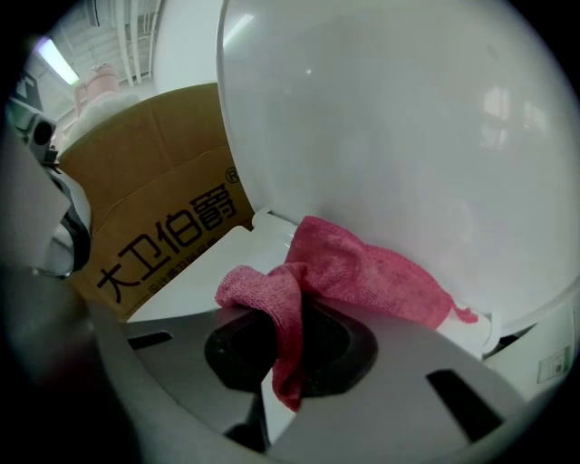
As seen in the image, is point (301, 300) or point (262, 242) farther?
point (262, 242)

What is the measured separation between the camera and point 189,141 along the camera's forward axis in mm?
188

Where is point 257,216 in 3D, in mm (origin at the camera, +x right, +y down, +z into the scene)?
(-51, -17, 197)

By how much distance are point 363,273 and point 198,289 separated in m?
0.184

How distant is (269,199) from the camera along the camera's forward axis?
0.600 feet

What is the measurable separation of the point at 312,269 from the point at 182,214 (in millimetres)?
264

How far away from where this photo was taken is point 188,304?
5.06 inches

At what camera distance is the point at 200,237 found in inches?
10.50

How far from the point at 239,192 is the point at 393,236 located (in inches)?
12.03

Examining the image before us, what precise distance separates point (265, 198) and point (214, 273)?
0.121 metres

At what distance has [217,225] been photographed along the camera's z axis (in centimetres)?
28.7

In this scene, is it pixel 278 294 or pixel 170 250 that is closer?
pixel 278 294

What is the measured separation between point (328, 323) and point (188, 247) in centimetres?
30.4

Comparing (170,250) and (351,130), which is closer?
(351,130)

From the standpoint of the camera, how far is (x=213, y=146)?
0.223 metres

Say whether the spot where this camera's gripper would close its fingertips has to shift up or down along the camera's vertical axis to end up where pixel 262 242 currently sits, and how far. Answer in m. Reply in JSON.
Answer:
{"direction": "up", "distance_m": 0.034}

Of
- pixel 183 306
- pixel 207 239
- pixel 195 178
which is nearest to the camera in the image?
pixel 183 306

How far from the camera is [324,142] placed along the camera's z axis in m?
0.089

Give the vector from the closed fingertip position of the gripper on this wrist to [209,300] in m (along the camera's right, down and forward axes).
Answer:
(-0.087, 0.030, 0.025)

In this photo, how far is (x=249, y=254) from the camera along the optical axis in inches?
6.38

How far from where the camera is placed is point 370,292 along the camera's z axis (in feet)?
0.311

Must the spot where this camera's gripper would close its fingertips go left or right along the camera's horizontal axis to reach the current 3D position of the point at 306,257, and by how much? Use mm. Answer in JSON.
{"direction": "right", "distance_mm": 21}

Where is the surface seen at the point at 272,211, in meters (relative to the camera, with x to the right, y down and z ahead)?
(-0.029, -0.023, 0.196)

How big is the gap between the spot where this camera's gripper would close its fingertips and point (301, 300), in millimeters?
18

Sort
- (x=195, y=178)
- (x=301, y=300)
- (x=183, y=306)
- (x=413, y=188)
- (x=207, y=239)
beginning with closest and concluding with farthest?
(x=413, y=188), (x=301, y=300), (x=183, y=306), (x=195, y=178), (x=207, y=239)

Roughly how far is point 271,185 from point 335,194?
3.33 inches

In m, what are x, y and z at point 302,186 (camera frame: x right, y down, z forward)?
(0.010, -0.040, 0.129)
